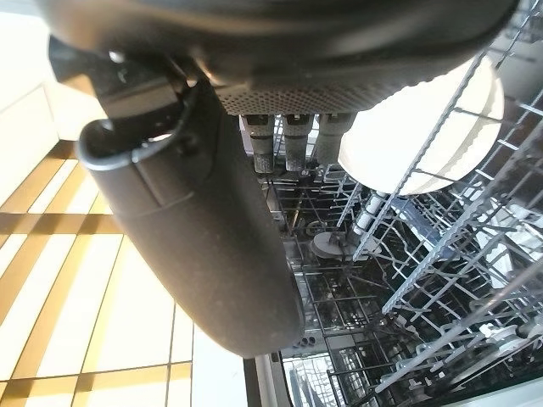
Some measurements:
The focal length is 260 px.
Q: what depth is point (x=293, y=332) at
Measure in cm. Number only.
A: 8.1
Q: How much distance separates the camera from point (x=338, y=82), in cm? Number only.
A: 6.7
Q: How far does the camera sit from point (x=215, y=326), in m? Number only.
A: 0.072
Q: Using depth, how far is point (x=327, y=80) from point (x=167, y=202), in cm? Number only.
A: 4.9
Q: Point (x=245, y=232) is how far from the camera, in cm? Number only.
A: 6.3
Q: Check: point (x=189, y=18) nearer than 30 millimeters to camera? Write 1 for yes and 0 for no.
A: 0
